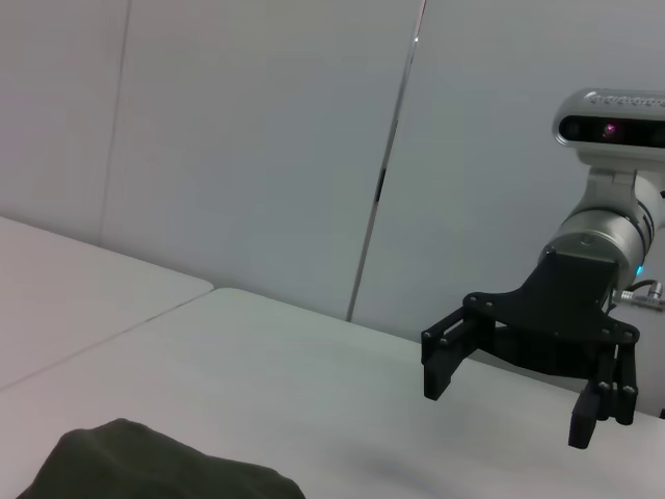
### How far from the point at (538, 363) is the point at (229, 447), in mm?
approx 229 millimeters

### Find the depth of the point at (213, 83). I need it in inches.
Roughly 30.4 inches.

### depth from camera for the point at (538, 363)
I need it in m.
About 0.374 meters from the camera.

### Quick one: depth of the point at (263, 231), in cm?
It's 79.3 centimeters away.

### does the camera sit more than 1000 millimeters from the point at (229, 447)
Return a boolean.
false

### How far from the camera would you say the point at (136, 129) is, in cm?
About 81.3 centimeters.

